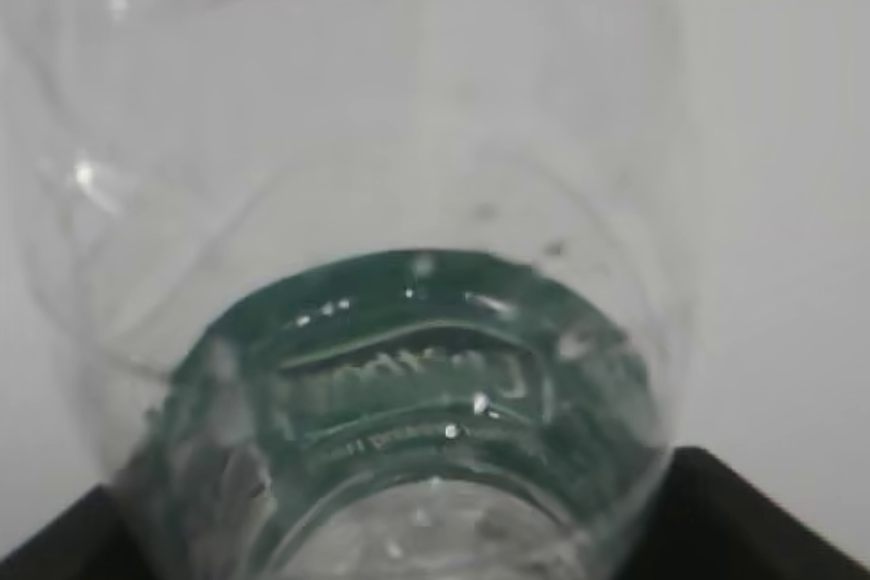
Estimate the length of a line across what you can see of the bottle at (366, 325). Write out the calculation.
Real size ≈ 16.6 cm
Endpoints: (58, 325), (688, 325)
Apparent size = 688 - 58 = 630 px
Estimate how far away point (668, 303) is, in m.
0.23
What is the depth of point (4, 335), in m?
0.23
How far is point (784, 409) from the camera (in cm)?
20.1
